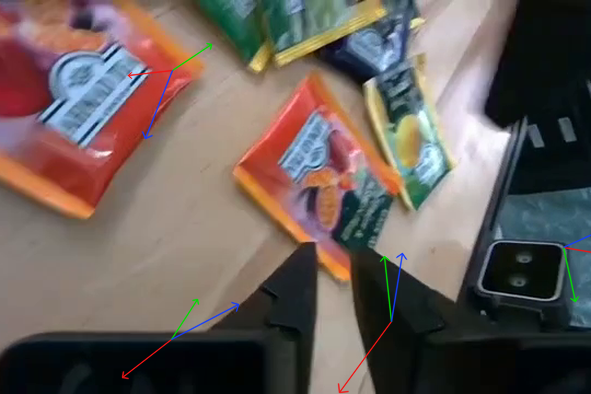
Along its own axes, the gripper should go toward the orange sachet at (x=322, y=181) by 0.004 m to the left and 0.010 m up.
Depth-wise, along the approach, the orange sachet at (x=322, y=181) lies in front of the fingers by 0.052 m.
